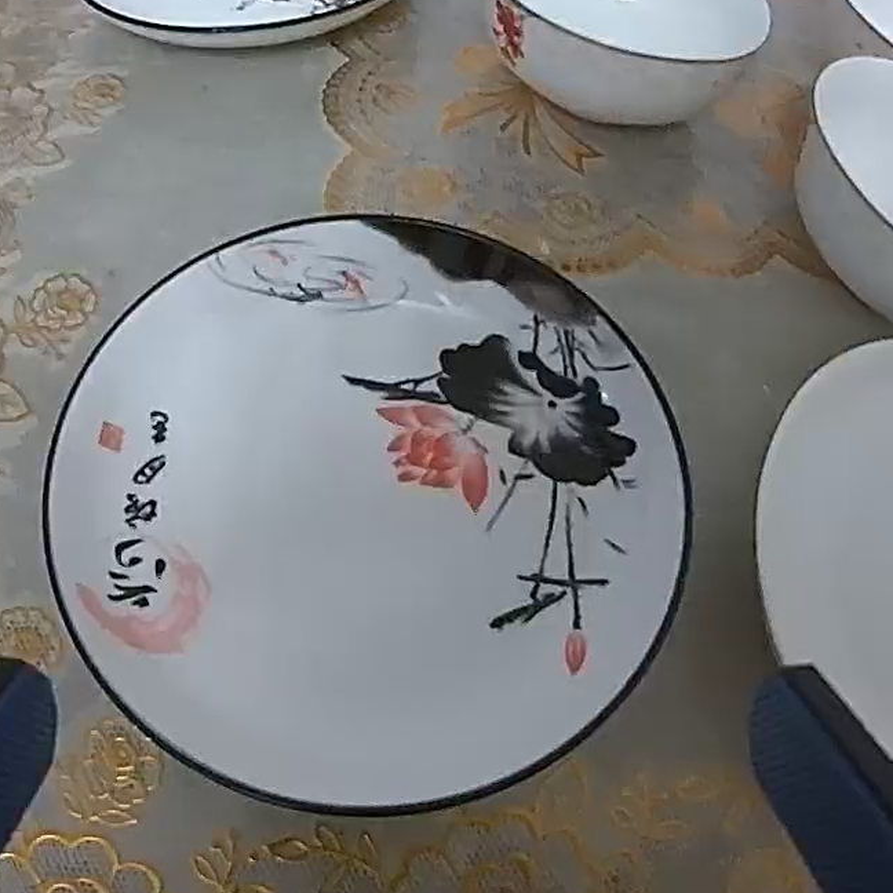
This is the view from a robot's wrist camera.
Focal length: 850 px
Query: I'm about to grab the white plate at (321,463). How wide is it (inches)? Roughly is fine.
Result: 7 inches
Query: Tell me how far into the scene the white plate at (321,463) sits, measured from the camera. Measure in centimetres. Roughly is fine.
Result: 25 centimetres
